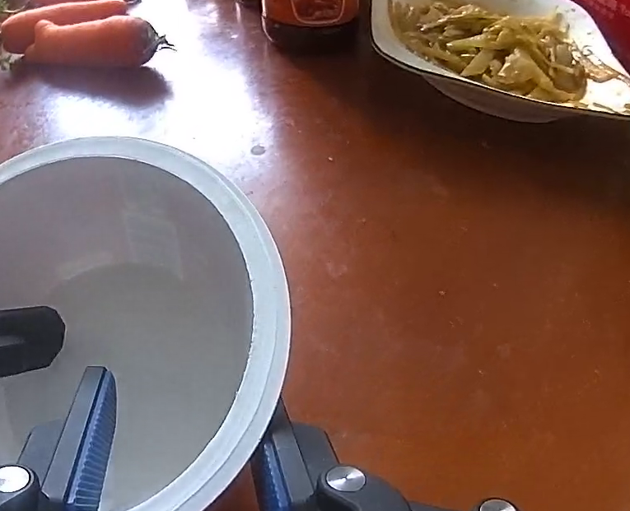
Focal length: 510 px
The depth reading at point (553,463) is 15cm.
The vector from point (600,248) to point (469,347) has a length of 9cm.
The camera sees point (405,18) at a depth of 29cm.
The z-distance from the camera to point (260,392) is 10cm.
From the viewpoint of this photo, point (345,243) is 20cm away.
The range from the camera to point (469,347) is 17cm.
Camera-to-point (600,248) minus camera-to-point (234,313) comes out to 7cm.
